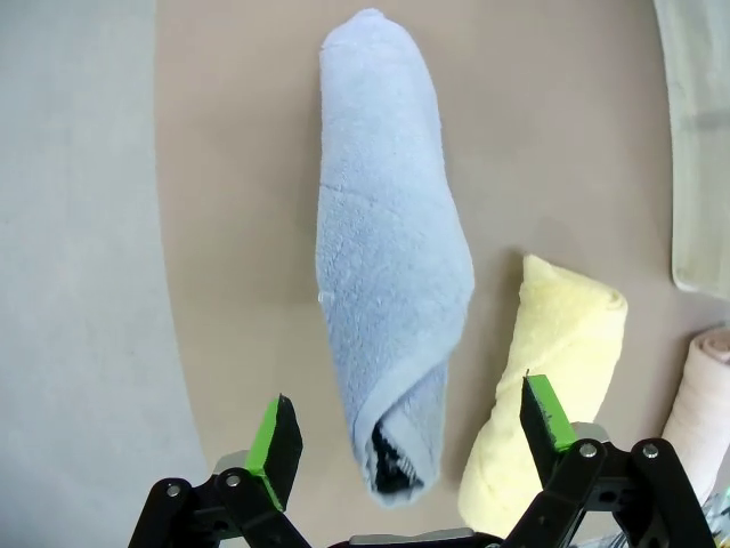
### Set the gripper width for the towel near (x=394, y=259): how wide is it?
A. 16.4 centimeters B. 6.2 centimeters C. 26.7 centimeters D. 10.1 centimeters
B

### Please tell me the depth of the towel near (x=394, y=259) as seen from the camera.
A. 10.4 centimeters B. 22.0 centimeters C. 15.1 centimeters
C

